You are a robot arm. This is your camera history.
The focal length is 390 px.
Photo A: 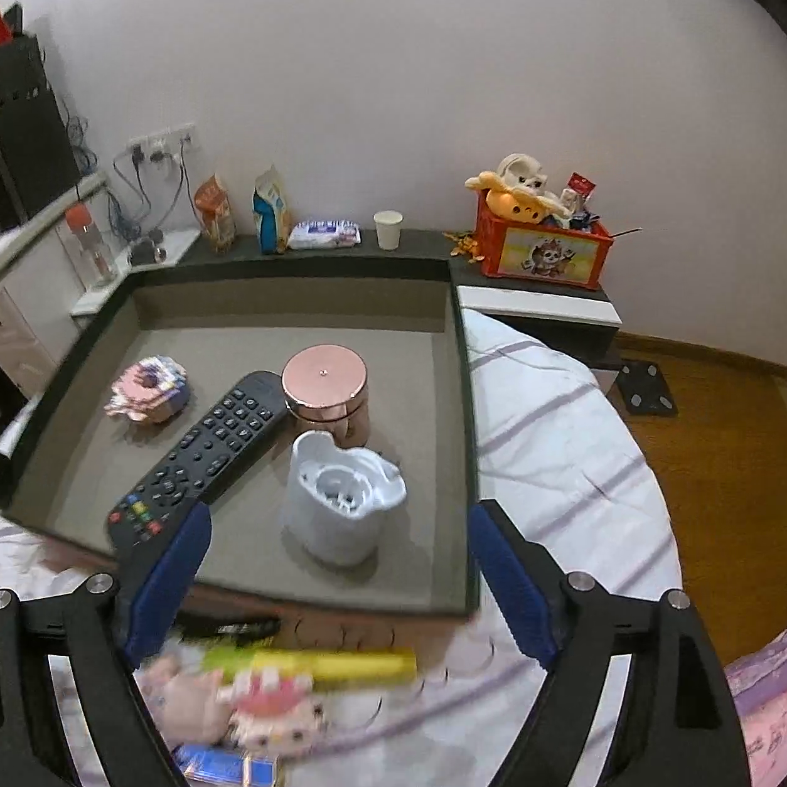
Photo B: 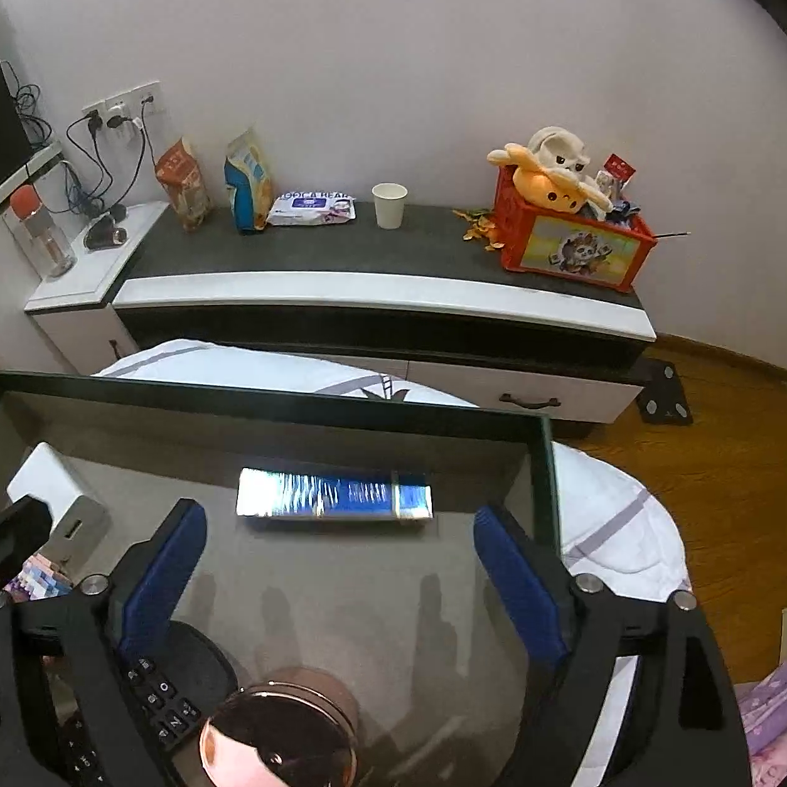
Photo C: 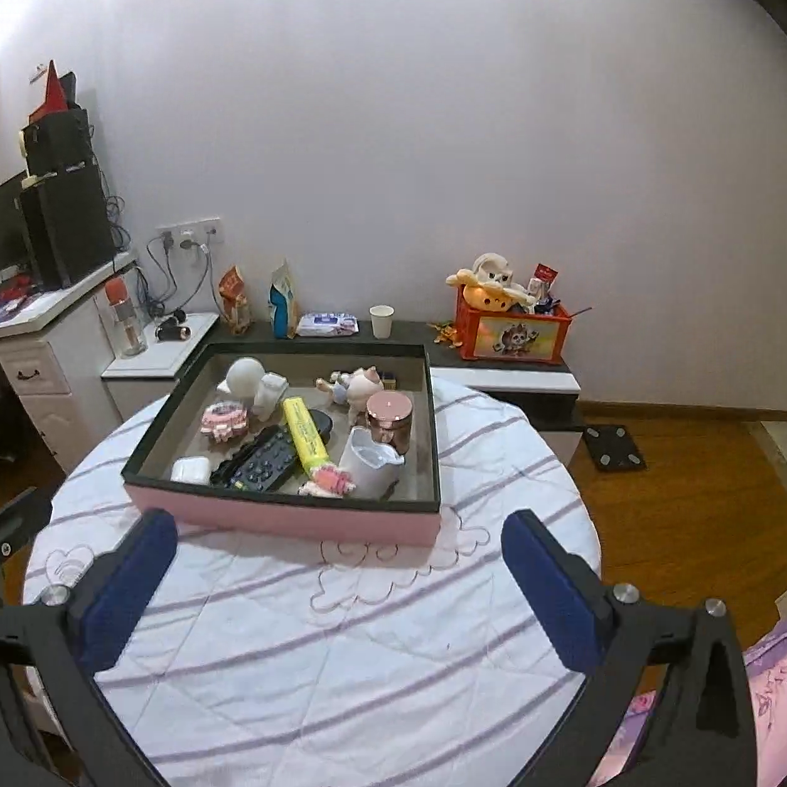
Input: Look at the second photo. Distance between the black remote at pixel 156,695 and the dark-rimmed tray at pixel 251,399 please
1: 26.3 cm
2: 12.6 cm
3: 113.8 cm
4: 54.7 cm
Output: 2
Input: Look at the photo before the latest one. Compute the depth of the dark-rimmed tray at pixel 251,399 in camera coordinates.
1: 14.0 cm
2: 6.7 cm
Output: 1
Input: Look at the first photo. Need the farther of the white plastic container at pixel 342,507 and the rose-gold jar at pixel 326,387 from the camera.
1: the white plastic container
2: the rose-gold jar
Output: 2
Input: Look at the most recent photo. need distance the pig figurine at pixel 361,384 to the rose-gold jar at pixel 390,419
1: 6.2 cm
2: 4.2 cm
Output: 1
